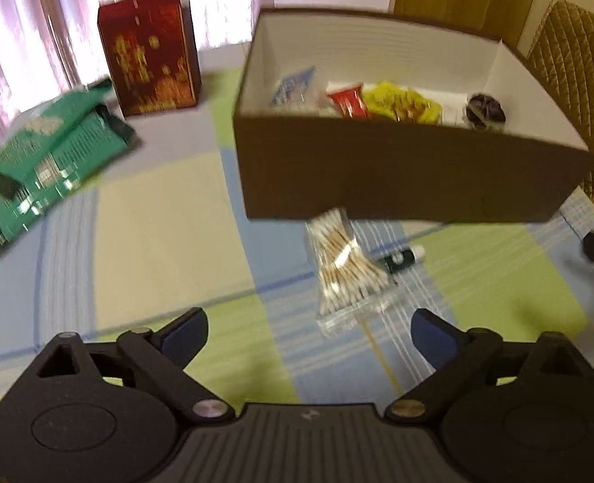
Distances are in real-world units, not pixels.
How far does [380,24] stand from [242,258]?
33.2 cm

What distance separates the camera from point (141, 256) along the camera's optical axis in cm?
28.5

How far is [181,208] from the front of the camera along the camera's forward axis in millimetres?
315

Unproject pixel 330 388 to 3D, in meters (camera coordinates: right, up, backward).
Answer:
(0.024, -0.108, -0.229)

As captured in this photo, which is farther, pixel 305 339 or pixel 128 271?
pixel 128 271

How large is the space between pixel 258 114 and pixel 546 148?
0.777 ft

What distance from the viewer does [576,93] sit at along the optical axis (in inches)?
22.09

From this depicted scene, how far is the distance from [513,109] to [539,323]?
0.283 m

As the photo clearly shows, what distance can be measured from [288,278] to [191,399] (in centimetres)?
21.5

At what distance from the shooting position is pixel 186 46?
0.326m

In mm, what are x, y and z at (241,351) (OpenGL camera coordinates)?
(-43, -84, -245)

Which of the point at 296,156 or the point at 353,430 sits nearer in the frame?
the point at 353,430

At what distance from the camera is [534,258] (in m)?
0.290

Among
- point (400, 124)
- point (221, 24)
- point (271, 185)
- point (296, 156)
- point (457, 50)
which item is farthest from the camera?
point (221, 24)

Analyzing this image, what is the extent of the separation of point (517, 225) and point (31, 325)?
1.659ft

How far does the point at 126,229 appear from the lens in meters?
0.300

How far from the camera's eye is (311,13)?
13.64 inches

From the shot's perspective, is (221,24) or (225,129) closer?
(225,129)

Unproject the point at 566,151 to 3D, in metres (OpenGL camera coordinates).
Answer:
(0.236, 0.077, -0.219)

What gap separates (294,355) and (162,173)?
23.4 cm

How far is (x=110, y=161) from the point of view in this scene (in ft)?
1.149

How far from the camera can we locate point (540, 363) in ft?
0.219

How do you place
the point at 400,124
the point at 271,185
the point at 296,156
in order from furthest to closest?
the point at 271,185
the point at 296,156
the point at 400,124
